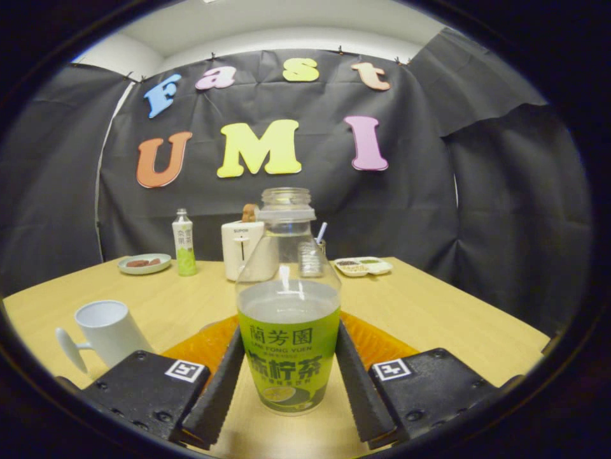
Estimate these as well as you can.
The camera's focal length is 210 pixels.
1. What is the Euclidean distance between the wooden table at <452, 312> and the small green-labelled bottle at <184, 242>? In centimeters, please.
Estimated: 67.6 cm.
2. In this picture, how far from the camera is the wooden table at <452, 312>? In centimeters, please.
27.0 cm or so.
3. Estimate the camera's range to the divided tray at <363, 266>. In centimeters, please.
59.1 cm from the camera.
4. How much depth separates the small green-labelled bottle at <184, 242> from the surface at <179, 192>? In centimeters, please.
That's about 22.8 cm.
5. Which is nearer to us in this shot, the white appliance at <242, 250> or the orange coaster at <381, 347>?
The orange coaster is closer to the camera.
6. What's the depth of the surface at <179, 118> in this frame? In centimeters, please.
72.8 cm.
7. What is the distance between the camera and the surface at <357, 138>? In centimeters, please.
Looks like 78.1 cm.
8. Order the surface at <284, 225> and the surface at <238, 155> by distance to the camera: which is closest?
The closer one is the surface at <284, 225>.
